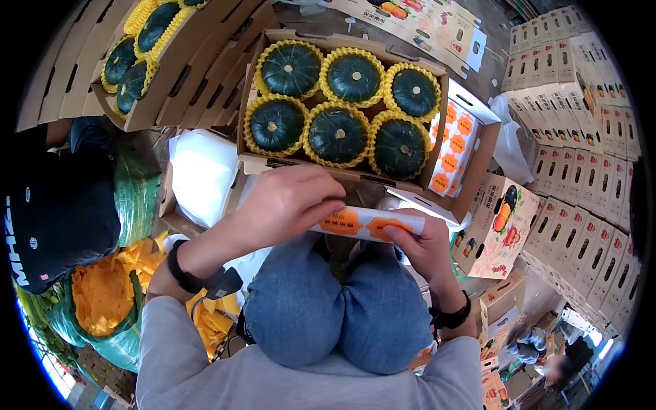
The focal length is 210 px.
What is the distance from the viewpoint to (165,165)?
591mm

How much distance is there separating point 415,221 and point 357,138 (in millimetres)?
150

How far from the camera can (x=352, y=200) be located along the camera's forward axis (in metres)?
0.61

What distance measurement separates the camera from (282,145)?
1.009 feet

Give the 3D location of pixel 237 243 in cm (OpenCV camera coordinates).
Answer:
(-9.5, 3.5, 21.0)

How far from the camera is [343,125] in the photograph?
288 mm

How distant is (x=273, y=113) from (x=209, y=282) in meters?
0.27

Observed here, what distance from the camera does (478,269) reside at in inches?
19.30

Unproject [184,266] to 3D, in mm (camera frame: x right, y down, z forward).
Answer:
(-180, 71, 218)

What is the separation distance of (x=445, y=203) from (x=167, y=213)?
0.96 meters

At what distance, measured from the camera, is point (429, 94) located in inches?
10.35

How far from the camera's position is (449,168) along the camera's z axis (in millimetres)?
540

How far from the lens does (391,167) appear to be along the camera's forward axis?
312mm

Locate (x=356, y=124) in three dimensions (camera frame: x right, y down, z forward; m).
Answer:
(0.046, -0.129, 0.292)

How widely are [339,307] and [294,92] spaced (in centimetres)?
31.1

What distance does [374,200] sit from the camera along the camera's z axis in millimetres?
593

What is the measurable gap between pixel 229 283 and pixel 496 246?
2.222 ft

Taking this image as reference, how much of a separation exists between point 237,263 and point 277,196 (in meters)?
0.57
